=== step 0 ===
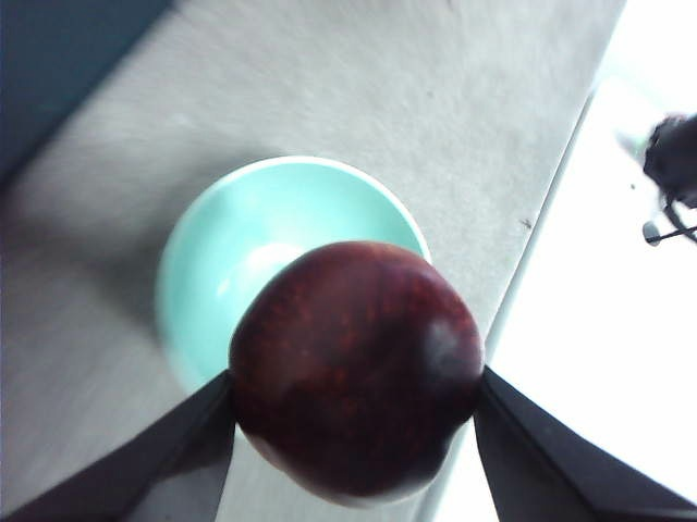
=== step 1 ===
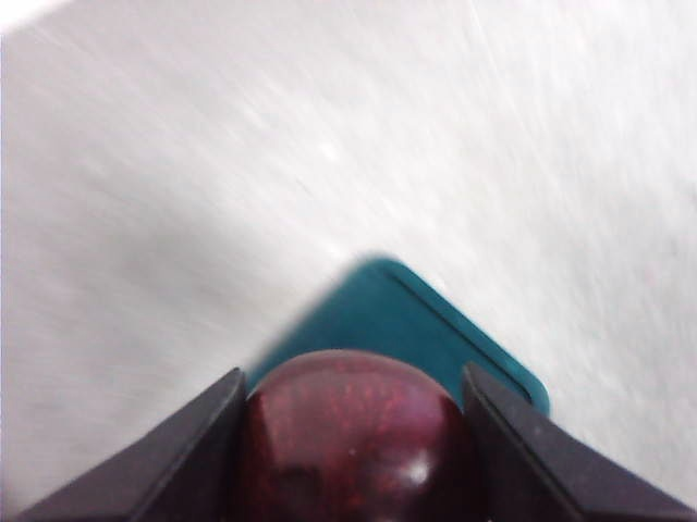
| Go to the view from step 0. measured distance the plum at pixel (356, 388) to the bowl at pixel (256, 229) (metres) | 0.18 |
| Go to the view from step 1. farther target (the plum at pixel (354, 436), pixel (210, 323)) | pixel (210, 323) |
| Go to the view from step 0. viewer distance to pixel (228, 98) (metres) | 0.27 |
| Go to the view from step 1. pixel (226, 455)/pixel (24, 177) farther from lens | pixel (24, 177) |
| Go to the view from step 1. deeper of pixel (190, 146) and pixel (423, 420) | pixel (190, 146) |
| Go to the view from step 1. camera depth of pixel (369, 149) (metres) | 0.41 |
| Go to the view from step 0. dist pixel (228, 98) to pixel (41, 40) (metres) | 0.09 |
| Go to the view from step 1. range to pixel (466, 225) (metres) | 0.39 |
